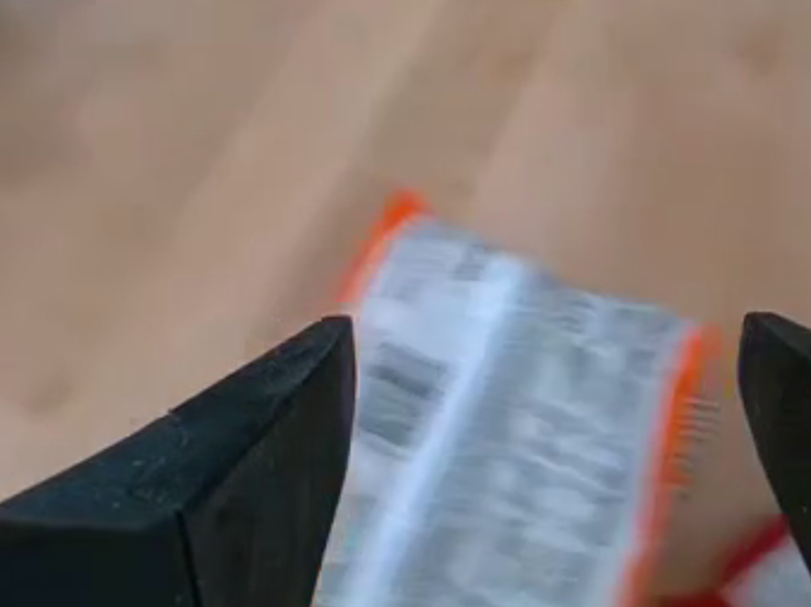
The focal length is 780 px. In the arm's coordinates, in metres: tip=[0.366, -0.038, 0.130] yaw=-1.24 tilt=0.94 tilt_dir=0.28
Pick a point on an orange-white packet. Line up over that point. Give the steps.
Orange-white packet: pixel (512, 421)
Spot straight below the gripper: (495, 527)
Gap right in the image: about 0.004 m
Gap up in the image: about 0.028 m
Image right, in the arm's axes = (cos(yaw), sin(yaw)) = (cos(-1.24), sin(-1.24)) = (0.325, -0.946)
Image up, in the arm's axes = (-sin(yaw), cos(yaw)) = (0.946, 0.325)
Move = gap right * image right + gap up * image up = 0.004 * (0.325, -0.946) + 0.028 * (0.946, 0.325) = (0.028, 0.005) m
Goal = tip + move = (0.366, -0.038) + (0.028, 0.005) = (0.394, -0.033) m
Distance to move = sqrt(0.028^2 + 0.005^2) = 0.028 m
Already lined up (within 0.02 m)? 0.028 >= 0.02, so no
